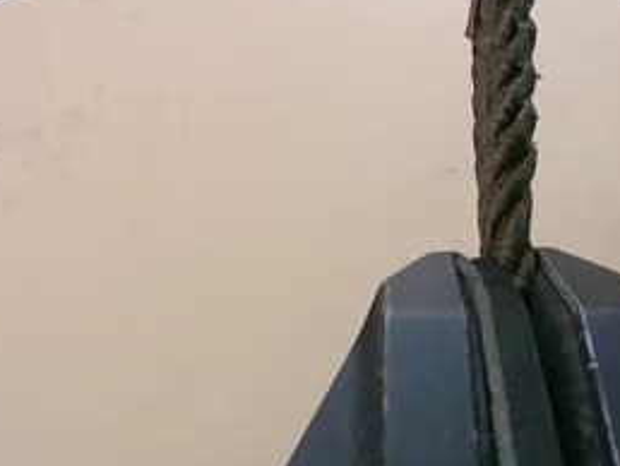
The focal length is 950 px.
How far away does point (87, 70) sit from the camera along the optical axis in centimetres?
46.5

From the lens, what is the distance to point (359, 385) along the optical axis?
70 mm

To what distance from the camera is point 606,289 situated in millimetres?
75

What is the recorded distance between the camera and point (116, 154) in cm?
40.1

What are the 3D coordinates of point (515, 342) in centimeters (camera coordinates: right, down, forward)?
(1.6, 0.8, 7.2)

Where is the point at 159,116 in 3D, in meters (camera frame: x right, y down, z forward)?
(-0.064, -0.050, 0.418)

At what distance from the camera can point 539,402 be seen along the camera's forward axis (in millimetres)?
66

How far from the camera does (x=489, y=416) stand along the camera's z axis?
6.5 centimetres

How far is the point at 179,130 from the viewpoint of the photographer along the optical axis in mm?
403

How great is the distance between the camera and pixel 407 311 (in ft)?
0.239

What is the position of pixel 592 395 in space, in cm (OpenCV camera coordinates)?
(2.0, 1.1, 6.4)

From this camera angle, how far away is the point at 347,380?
2.79 inches
